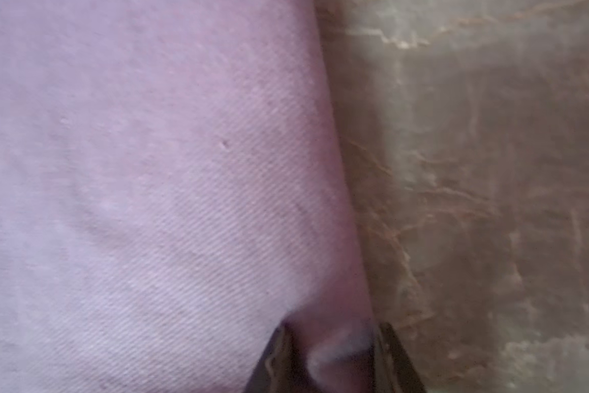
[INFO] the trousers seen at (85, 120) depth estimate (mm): 91
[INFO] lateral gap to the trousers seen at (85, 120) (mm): left by 66
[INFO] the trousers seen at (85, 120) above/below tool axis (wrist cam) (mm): up by 55
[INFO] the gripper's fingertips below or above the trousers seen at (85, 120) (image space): below
